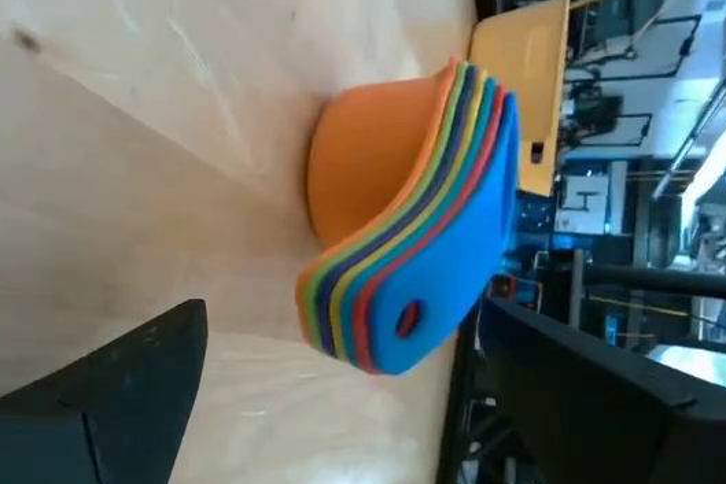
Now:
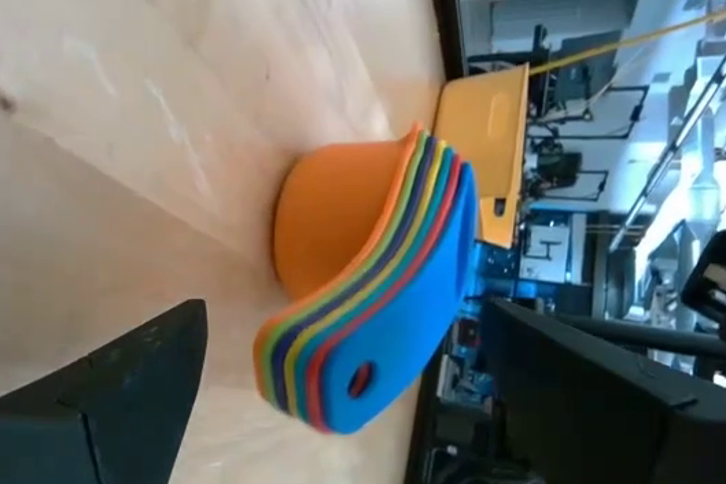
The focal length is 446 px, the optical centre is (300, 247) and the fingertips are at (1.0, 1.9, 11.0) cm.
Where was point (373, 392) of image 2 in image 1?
[422, 332]
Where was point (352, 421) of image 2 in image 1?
[401, 362]
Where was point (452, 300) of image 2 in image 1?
[497, 239]
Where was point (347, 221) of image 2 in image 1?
[384, 161]
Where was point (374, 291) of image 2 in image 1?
[417, 229]
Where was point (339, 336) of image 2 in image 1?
[384, 276]
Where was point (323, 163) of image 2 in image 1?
[356, 103]
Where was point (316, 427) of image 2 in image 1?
[364, 369]
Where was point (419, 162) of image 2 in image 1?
[460, 93]
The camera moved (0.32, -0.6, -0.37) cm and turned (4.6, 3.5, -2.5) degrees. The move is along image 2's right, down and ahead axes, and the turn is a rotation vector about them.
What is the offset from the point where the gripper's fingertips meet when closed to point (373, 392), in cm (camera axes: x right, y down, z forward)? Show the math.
Match in image 1: (422, 332)
Lens distortion: small
With the camera's turn undone = (422, 332) rotated by (-4.6, -3.5, 2.5) degrees = (391, 373)
Disparity in y = 373 − 392 = -19 px
Pixels from centre = 373 − 247 = 126 px
Depth = (focal length × move down − pixels from centre × move ahead) ÷ disparity = (446 × (-0.6) − 126 × (-0.37)) ÷ (-19) = (-267.6 − (-46.62)) ÷ (-19) = -220.98 ÷ (-19) = 11.6 cm
Right of the camera = (x − centre x) × depth ÷ focal length = (373 − 300) × 11.6 ÷ 446 = 1.9 cm
Down from the camera = (y − centre y) × depth ÷ focal length = (392 − 247) × 11.6 ÷ 446 = 3.8 cm
From the fingertips = (right, down, depth) − fingertips = (1.9, 3.8, 11.6) − (1.0, 1.9, 11.0) = (0.9, 1.9, 0.6) cm
Is that point where the fingertips would close? no
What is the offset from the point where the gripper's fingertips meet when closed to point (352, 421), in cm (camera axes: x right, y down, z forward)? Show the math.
Match in image 1: (401, 362)
Lens distortion: small
With the camera's turn undone = (401, 362) rotated by (-4.6, -3.5, 2.5) degrees = (369, 403)
Disparity in y = 403 − 421 = -18 px
Pixels from centre = 403 − 247 = 156 px
Depth = (focal length × move down − pixels from centre × move ahead) ÷ disparity = (446 × (-0.6) − 156 × (-0.37)) ÷ (-18) = (-267.6 − (-57.72)) ÷ (-18) = -209.88 ÷ (-18) = 11.7 cm
Right of the camera = (x − centre x) × depth ÷ focal length = (352 − 300) × 11.7 ÷ 446 = 1.4 cm
Down from the camera = (y − centre y) × depth ÷ focal length = (421 − 247) × 11.7 ÷ 446 = 4.6 cm
From the fingertips = (right, down, depth) − fingertips = (1.4, 4.6, 11.7) − (1.0, 1.9, 11.0) = (0.4, 2.7, 0.7) cm
Is that point where the fingertips would close? no
